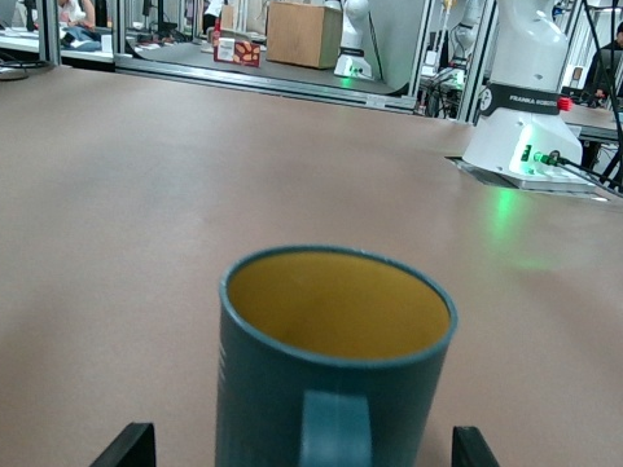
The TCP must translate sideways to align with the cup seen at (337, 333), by 1.0 cm right.
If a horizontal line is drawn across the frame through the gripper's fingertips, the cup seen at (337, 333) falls above it.
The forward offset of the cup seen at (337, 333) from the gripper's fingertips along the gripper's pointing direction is 4.8 cm.
